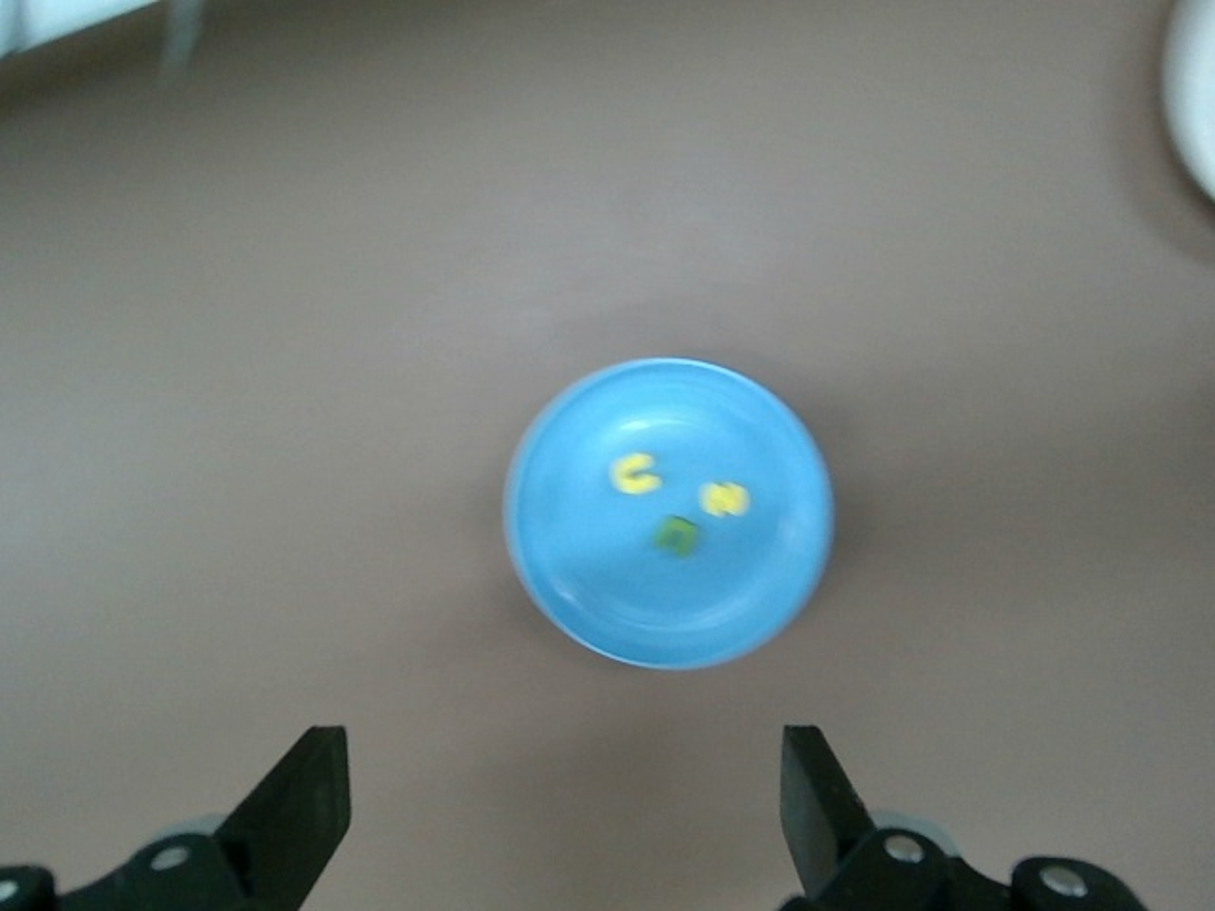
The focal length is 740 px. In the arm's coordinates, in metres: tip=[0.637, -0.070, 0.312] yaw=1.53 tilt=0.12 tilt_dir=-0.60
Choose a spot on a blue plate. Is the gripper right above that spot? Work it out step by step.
Blue plate: at (669, 488)
Spot straight below the gripper: (628, 469)
Offset right in the image ≈ 0.027 m
Offset up in the image ≈ -0.013 m
Image right, in the arm's axes = (cos(yaw), sin(yaw)) = (cos(1.53), sin(1.53)) = (0.041, 0.999)
Image up, in the arm's axes = (-sin(yaw), cos(yaw)) = (-0.999, 0.041)
Move = offset right * image right + offset up * image up = 0.027 * (0.041, 0.999) + (-0.013) * (-0.999, 0.041) = (0.014, 0.026) m
Goal = tip + move = (0.637, -0.070) + (0.014, 0.026) = (0.651, -0.044) m
Distance to move = sqrt(0.014^2 + 0.026^2) = 0.030 m
Lined up (within 0.02 m)? 0.030 >= 0.02, so no
